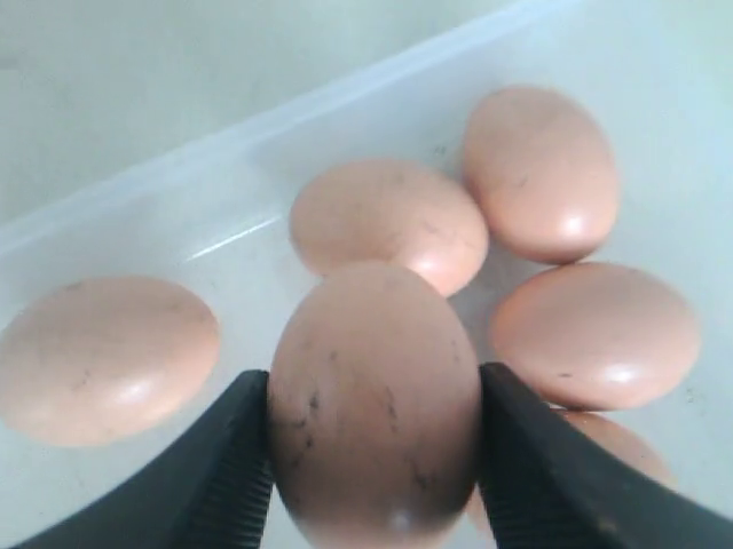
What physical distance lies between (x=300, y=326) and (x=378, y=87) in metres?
0.125

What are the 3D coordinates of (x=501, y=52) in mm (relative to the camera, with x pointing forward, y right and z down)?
(210, 50, -74)

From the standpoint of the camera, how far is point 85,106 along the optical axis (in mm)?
188

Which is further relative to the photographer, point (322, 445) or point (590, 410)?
point (590, 410)

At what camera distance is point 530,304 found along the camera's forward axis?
0.507 ft

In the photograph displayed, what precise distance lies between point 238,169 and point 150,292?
0.198ft

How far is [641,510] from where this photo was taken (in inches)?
2.62

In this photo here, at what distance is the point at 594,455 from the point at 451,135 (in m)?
0.139

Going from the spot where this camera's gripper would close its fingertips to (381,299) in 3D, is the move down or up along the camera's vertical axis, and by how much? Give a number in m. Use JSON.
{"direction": "up", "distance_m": 0.025}

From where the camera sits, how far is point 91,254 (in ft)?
0.589

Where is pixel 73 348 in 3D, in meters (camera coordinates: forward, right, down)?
(0.136, -0.069, 0.023)

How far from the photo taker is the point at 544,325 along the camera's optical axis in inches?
5.91

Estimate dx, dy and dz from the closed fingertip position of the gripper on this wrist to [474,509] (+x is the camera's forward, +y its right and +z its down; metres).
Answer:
(0.038, 0.029, 0.038)

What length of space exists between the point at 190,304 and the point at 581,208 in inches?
4.20

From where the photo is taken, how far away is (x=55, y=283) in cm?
17.7

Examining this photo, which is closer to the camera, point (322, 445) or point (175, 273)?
point (322, 445)

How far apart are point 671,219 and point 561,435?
0.485 ft

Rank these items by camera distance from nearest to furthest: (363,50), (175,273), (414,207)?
(414,207)
(175,273)
(363,50)

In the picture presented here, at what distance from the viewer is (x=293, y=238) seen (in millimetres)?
150

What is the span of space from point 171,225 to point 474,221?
9.8cm

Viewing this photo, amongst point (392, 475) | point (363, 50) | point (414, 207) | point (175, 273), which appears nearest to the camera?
point (392, 475)

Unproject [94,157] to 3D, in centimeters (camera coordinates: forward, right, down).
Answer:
(18.5, -8.8, -3.1)

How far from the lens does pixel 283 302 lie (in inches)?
7.23

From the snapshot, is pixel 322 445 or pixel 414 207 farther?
pixel 414 207

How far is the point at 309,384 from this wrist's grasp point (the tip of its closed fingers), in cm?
3.2

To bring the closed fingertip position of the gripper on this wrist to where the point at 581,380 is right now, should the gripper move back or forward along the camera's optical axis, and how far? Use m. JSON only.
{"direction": "forward", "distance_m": 0.026}

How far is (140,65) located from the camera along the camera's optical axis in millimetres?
193
